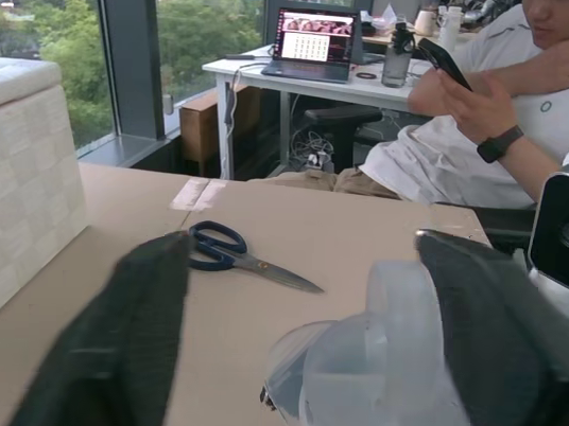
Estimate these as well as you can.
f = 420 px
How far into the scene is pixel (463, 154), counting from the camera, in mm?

about 893 mm

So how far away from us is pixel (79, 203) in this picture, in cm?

about 44.9 cm

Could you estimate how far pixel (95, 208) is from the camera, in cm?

about 50.7 cm

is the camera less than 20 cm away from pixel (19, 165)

no

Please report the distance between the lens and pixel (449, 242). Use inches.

about 4.0 in

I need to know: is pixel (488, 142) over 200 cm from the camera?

no

